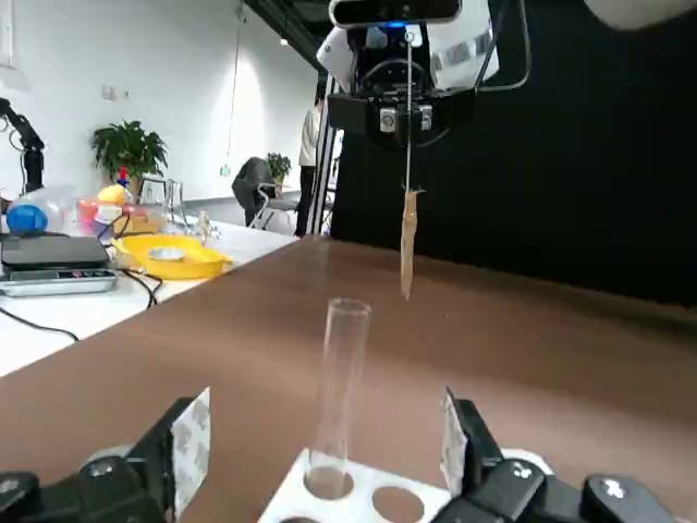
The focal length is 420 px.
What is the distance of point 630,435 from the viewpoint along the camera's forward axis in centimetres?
45.2

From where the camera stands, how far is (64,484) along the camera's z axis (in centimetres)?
9.6

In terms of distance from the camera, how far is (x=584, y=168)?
3.779ft

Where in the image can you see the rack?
[364,498]

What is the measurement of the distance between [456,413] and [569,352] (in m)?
0.640

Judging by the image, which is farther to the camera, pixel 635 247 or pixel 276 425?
pixel 635 247

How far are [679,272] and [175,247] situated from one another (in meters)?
1.284

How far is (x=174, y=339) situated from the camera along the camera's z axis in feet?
1.657

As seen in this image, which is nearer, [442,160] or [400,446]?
[400,446]

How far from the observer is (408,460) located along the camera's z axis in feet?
1.176

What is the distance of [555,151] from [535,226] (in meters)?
0.209

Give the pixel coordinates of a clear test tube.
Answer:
(339,381)

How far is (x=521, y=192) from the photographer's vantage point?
1.200m

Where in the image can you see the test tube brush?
[408,246]

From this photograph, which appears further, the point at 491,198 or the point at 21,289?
the point at 491,198

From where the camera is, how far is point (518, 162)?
3.891 ft

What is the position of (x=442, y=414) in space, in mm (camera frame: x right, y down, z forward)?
(96, 153, 438)

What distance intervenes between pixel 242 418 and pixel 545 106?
1149mm

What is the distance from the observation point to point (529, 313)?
85.6 centimetres

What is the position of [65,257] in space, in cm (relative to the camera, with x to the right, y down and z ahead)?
(-43.5, -1.5, 64.0)
